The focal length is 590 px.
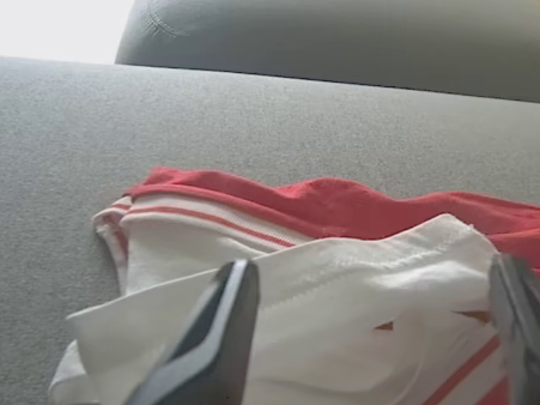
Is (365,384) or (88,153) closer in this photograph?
(365,384)

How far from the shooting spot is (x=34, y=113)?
33.7cm

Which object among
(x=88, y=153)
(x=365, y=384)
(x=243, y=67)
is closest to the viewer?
(x=365, y=384)

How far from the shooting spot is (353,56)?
585 mm

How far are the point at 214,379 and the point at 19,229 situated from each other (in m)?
0.203

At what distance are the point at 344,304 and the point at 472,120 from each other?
245 mm

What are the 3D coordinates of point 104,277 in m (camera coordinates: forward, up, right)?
(0.238, -0.028, -0.062)

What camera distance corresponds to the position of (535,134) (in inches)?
14.45

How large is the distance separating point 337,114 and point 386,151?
53 mm

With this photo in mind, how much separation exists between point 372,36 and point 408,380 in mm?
473

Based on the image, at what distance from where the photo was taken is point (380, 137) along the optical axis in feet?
1.132

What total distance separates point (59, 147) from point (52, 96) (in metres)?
0.062

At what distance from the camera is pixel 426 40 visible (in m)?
0.599

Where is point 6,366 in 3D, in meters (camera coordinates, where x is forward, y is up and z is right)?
(0.205, -0.053, -0.084)

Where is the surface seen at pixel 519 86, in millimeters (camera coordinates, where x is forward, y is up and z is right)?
(611, 129, 275)

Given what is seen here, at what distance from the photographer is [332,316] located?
175 millimetres

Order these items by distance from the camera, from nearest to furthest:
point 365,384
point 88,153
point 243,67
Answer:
point 365,384, point 88,153, point 243,67

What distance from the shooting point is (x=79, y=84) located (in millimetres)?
375

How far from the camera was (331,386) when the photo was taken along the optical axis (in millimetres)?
178

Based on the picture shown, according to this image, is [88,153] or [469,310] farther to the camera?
[88,153]

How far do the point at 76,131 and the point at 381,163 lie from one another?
0.162 m

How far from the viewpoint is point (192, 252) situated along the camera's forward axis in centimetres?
22.7
